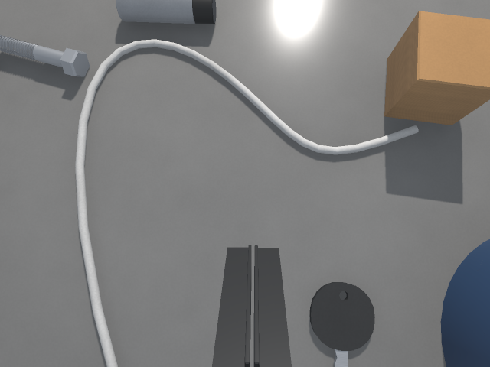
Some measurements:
The separation between the fingertips and the block at pixel (443, 68) measures 4.3 inches.
The left/right displacement of the key at pixel (342, 319) relative to the tool tip is 1.5 inches right.
Between the bolt at pixel (27, 50) and the surface at (11, 246), the closer to the fingers is the surface at (11, 246).
Depth-wise, along the approach, the key at pixel (342, 319) lies in front of the fingers by 0.5 inches.
Horizontally, the surface at (47, 37) is offset from the gripper to the left.
To touch the surface at (447, 173), the robot must shift its gripper 3.7 inches right, 0.3 inches up and 2.2 inches forward.
Seen from the wrist camera, the battery at pixel (168, 11) sits off the gripper axis vertically, at 3.1 inches up.
